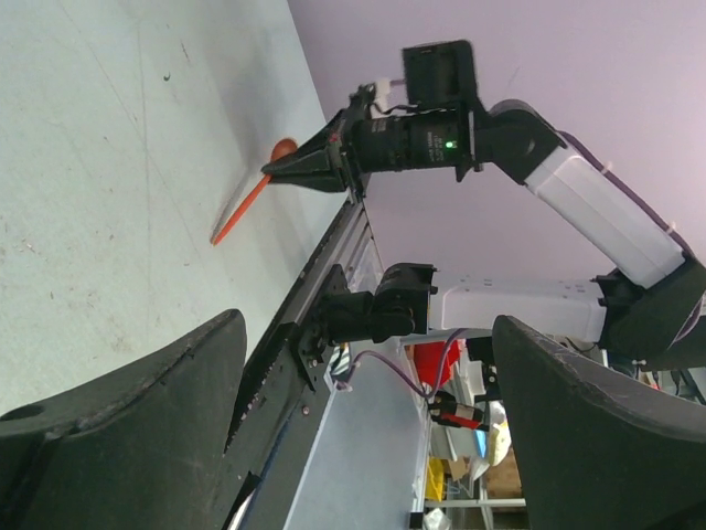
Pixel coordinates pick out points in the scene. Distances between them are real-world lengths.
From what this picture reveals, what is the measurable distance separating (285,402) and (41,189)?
0.311 metres

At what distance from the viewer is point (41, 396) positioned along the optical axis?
0.869 ft

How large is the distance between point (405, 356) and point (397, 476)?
0.253 meters

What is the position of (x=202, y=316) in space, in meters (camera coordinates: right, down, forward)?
(-0.126, 0.043, 0.405)

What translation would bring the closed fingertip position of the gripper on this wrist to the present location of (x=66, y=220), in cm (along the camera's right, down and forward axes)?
(-18.0, -4.6, 14.8)

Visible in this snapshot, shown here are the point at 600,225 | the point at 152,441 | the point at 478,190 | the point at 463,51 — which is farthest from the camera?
the point at 478,190

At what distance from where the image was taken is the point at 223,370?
127 millimetres

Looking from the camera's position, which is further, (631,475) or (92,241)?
(92,241)

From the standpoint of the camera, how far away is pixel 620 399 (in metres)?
0.078

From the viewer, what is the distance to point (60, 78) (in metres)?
0.309

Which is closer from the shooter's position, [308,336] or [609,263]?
[308,336]

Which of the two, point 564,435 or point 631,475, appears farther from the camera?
point 564,435

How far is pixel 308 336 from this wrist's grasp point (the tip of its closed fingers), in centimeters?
42.5

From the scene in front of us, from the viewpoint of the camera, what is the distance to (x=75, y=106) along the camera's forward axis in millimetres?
316

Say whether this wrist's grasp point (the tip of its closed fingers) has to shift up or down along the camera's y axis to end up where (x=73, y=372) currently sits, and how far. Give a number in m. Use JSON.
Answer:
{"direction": "down", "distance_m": 0.045}

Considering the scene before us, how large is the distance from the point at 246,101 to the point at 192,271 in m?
0.231

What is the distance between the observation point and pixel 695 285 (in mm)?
449

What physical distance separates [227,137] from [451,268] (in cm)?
54.8

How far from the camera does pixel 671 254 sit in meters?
0.455

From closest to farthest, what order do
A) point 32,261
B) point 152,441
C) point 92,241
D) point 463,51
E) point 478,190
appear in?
point 152,441
point 32,261
point 92,241
point 463,51
point 478,190

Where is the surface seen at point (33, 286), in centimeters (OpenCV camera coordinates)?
(-17.8, 1.2, 27.0)

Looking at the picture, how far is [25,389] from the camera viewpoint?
25.7 cm

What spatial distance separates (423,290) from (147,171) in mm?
312

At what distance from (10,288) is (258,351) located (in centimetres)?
25.2

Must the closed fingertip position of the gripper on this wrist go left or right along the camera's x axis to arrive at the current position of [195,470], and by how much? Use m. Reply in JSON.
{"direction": "left", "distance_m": 0.041}

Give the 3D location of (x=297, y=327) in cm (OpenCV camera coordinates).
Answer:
(-6.3, 7.2, 55.0)

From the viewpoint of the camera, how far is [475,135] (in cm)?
44.8
